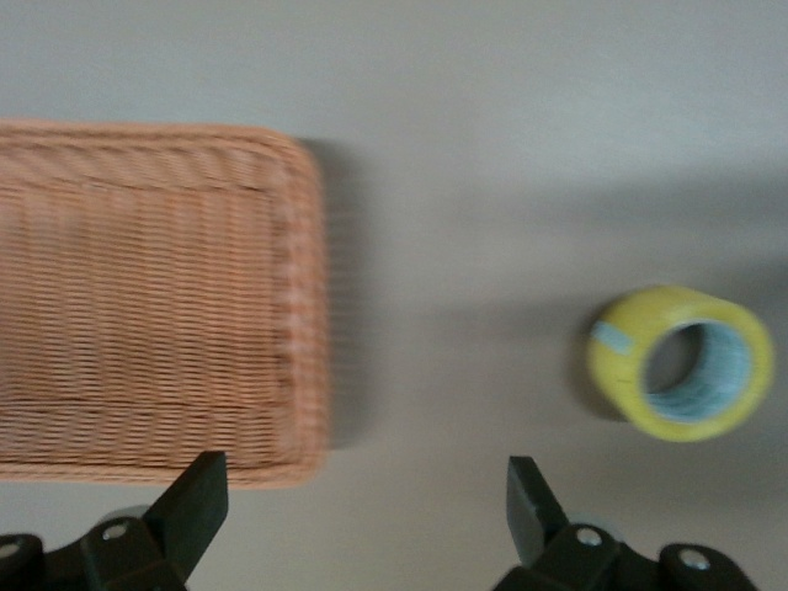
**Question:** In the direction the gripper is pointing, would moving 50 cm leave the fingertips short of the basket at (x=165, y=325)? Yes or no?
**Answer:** no

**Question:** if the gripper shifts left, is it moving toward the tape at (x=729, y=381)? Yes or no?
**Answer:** no

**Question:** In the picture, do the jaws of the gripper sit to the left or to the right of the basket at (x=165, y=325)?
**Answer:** right

